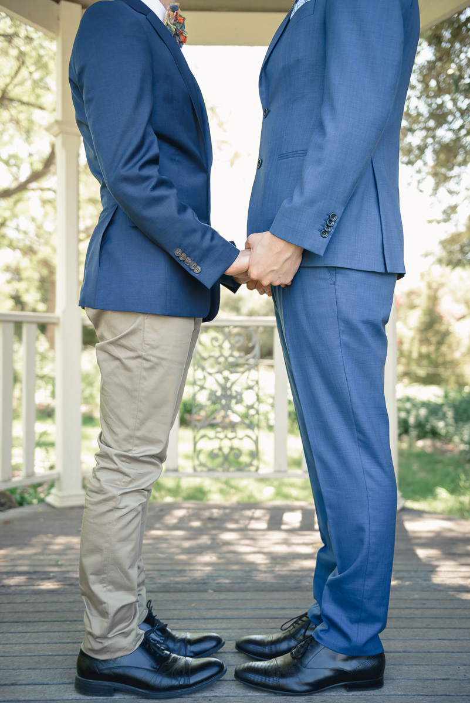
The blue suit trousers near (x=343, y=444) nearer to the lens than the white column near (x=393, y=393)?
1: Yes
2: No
1

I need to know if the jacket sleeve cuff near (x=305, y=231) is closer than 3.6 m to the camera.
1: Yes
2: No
1

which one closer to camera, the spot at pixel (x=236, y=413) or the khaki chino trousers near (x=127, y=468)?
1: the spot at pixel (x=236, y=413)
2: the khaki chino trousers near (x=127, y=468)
2

